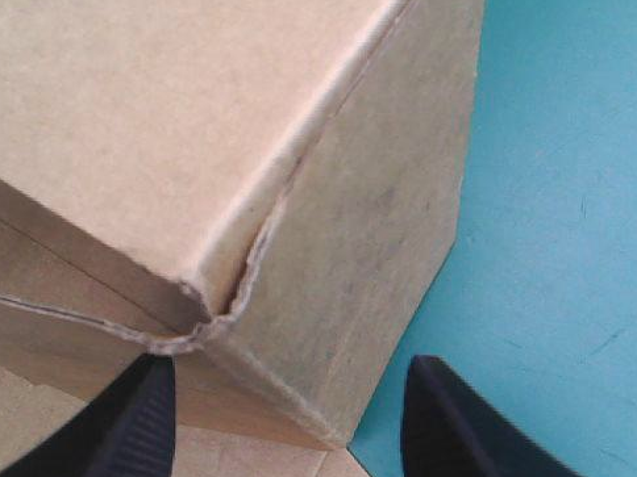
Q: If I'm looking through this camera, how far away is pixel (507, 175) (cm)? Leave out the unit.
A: 28.8
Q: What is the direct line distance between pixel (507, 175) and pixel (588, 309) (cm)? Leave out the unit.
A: 6.4
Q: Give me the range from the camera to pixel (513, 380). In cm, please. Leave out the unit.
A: 26.9
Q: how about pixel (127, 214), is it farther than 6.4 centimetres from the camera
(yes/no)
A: Yes.
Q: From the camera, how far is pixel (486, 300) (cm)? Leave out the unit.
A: 27.8
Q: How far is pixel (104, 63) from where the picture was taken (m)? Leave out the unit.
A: 0.114
